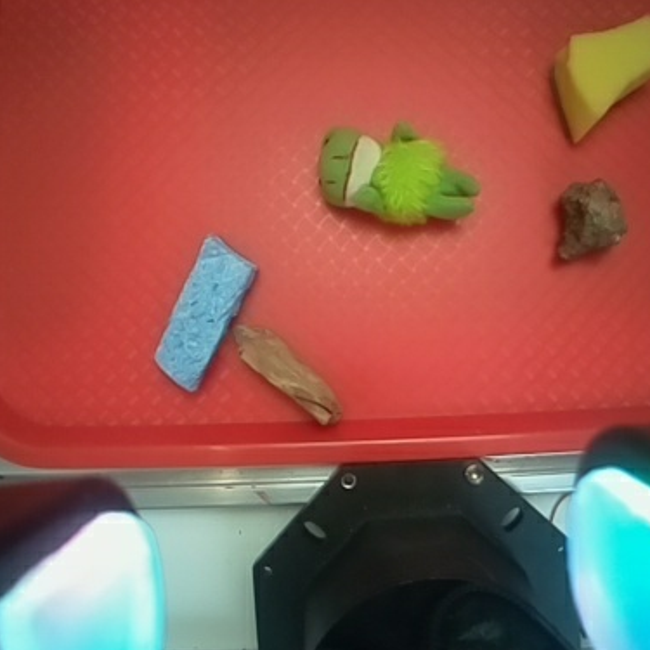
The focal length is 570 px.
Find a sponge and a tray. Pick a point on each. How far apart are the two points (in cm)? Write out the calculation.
Sponge: pixel (611, 73), depth ≈ 26.7 cm
Tray: pixel (0, 231), depth ≈ 27.6 cm
Difference across the image ≈ 30.8 cm
Depth difference = 27.6 − 26.7 = 0.9 cm
Straight-line distance = √(difference across the image² + depth difference²) = √(30.8² + 0.9²) = 30.8 cm
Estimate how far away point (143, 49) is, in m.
0.28
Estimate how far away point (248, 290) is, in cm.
27.0
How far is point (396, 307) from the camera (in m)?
0.28
